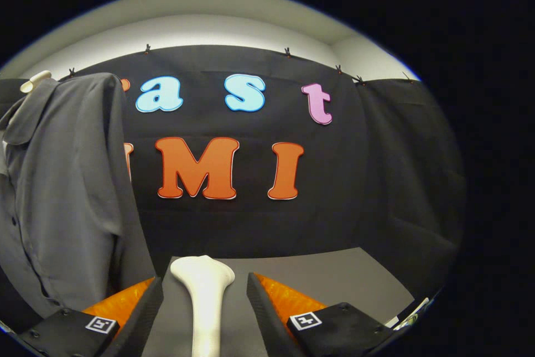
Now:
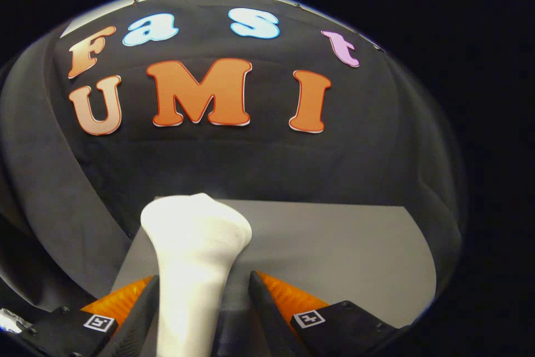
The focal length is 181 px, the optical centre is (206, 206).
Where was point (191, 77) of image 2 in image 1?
[190, 155]
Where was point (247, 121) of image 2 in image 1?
[233, 195]
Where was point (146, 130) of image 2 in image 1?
[152, 199]
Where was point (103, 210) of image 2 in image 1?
[150, 262]
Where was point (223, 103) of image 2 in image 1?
[215, 180]
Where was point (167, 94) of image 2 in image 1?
[171, 170]
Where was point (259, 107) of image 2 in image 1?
[243, 182]
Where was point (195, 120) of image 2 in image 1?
[192, 194]
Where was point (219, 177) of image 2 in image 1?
[211, 242]
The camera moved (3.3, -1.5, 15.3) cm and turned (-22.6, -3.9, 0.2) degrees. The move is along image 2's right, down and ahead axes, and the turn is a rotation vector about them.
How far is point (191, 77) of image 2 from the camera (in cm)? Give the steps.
In image 1: (190, 155)
Lens distortion: too large to triangulate
Estimated depth ≈ 51.2 cm
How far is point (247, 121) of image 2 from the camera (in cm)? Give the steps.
In image 1: (233, 195)
Lens distortion: too large to triangulate
Estimated depth ≈ 63.6 cm
